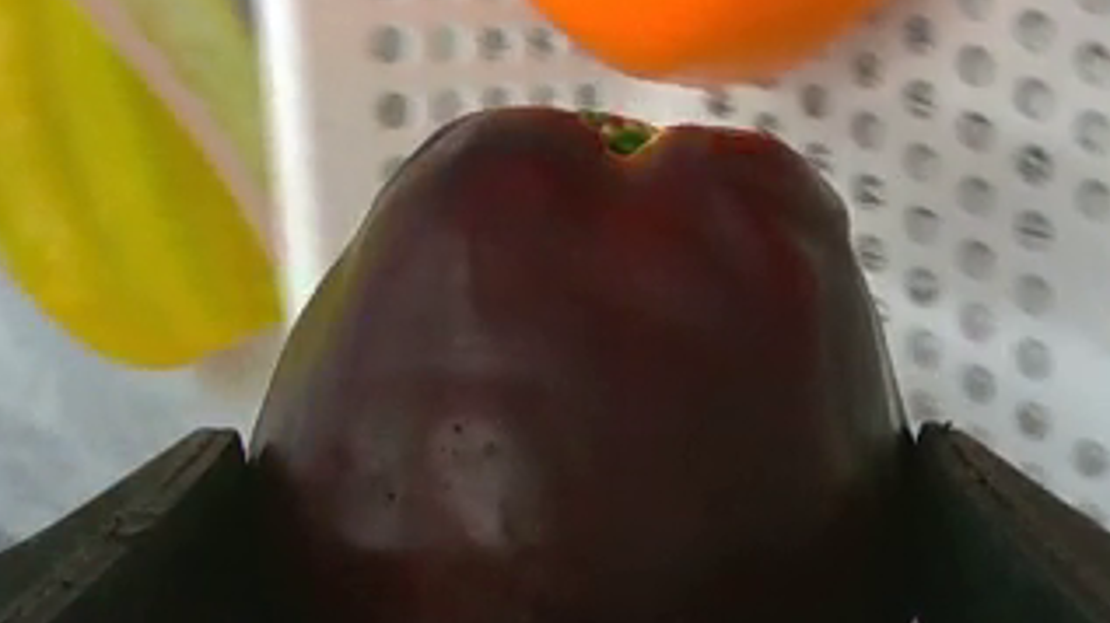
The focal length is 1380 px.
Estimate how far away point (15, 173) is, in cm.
27.1
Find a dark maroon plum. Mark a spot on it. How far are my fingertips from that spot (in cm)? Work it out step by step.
Where the fingertips would meet: at (583, 459), depth ~ 14.9 cm
Dark maroon plum: at (579, 516), depth ~ 11.5 cm
Ahead = object depth - fingertip depth = 11.5 - 14.9 = -3.4 cm
Right of the fingertips ~ 0.0 cm
Down from the fingertips ~ 0.0 cm
Straight-line distance = sqrt(ahead**2 + right**2 + down**2) = sqrt((-3.4)**2 + 0.0**2 + 0.0**2) = 3.4 cm
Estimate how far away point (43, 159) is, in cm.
27.0
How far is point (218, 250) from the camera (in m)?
0.275
